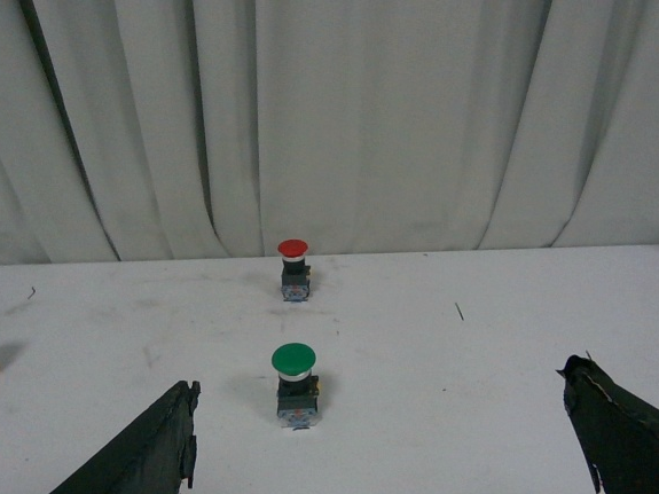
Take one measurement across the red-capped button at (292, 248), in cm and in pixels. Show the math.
Real size ~ 3.8 cm
Endpoints: (277, 248), (307, 248)
Apparent size = 307 - 277 = 30 px
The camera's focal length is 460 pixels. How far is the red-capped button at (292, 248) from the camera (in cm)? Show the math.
Distance from the camera = focal length * real size / apparent size = 460 * 3.8 / 30 = 58.3 cm
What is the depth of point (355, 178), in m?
0.627
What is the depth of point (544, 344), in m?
0.519
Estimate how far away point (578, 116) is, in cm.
58.2
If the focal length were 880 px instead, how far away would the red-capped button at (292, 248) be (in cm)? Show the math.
Distance from the camera = focal length * real size / apparent size = 880 * 3.8 / 30 = 111.5 cm
